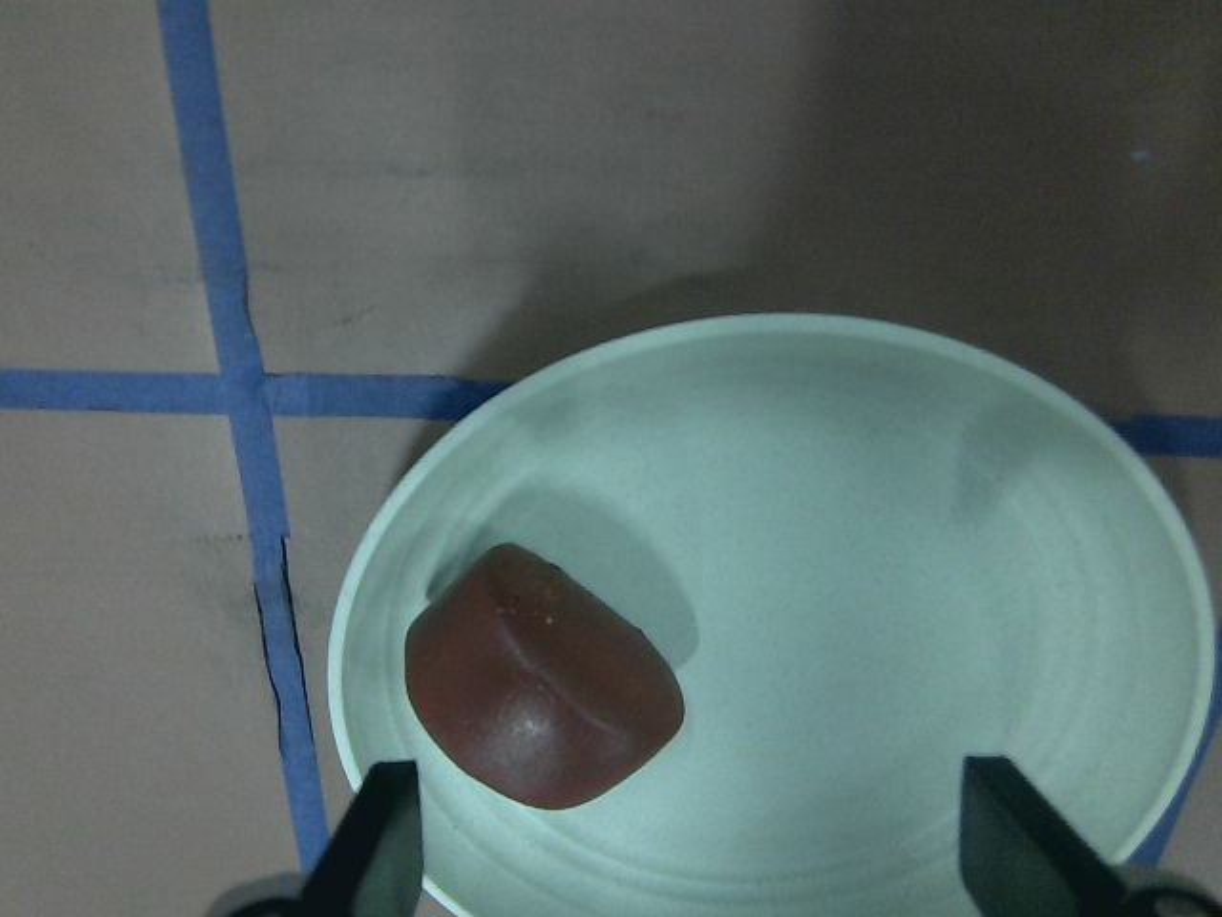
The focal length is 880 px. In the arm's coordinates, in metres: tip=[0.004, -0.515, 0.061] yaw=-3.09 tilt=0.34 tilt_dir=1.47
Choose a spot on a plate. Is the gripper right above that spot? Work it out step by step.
Plate: pixel (898, 562)
Where the gripper would land: (679, 591)
Error right in the picture ≈ 0.052 m
Error up in the picture ≈ 0.009 m
Picture right, in the arm's axes = (cos(yaw), sin(yaw)) = (cos(-3.09), sin(-3.09)) = (-0.999, -0.052)
Picture up, in the arm's axes = (-sin(yaw), cos(yaw)) = (0.052, -0.999)
Move = error right × picture right + error up × picture up = 0.052 × (-0.999, -0.052) + 0.009 × (0.052, -0.999) = (-0.051, -0.012) m
Target = tip + move = (0.004, -0.515) + (-0.051, -0.012) = (-0.047, -0.527) m
Length of the move = √((-0.051)² + (-0.012)²) = 0.052 m
Lined up (within 0.02 m)? 0.052 ≥ 0.02, so no
